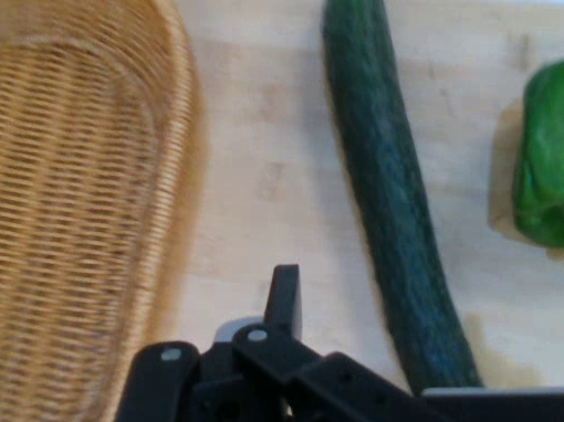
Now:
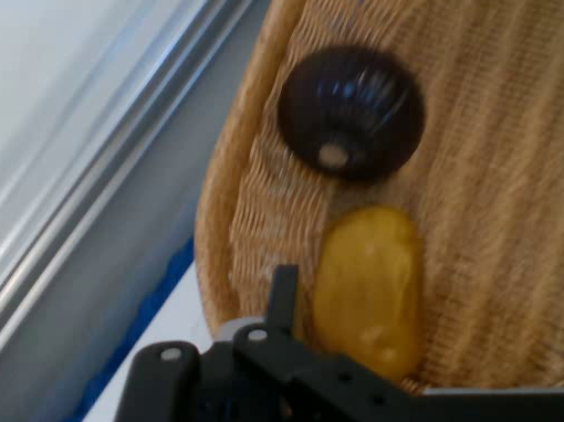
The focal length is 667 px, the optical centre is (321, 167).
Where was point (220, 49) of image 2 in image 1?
out of view
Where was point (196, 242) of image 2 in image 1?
out of view
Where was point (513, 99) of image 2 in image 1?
[14, 186]
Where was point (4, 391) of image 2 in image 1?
out of view
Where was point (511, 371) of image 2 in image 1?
out of view
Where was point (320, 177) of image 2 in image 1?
out of view
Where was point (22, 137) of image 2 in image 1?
out of view
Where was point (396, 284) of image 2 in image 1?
out of view
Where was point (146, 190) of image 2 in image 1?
out of view
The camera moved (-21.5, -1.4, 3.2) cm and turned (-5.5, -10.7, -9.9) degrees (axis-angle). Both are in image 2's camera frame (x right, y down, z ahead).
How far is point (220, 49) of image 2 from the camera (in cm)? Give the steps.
Match in image 1: out of view, so can't triangulate
Depth ~ 50.6 cm
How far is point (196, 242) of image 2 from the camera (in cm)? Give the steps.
Match in image 1: out of view, so can't triangulate
Depth ~ 35.7 cm
